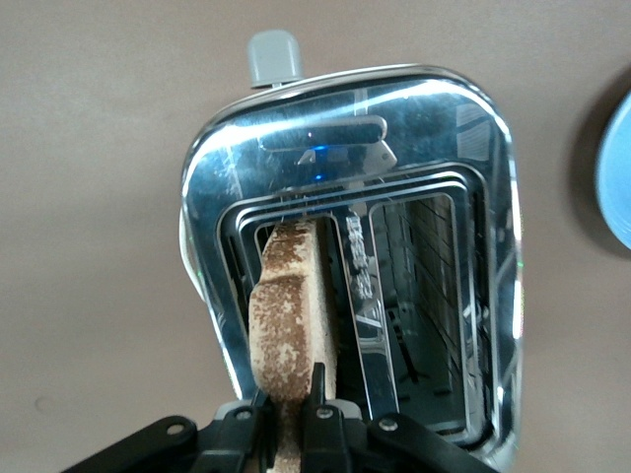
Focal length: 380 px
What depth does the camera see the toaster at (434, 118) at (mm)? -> Depth: 154 millimetres.
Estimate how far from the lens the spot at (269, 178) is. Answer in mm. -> 163 millimetres or so.
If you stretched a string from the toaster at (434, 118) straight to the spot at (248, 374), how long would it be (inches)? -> Around 5.8 inches.
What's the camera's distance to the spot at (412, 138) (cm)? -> About 15.6 centimetres from the camera.
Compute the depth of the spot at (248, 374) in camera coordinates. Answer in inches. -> Approximately 7.6 inches.
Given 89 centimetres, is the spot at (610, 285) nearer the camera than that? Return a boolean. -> True
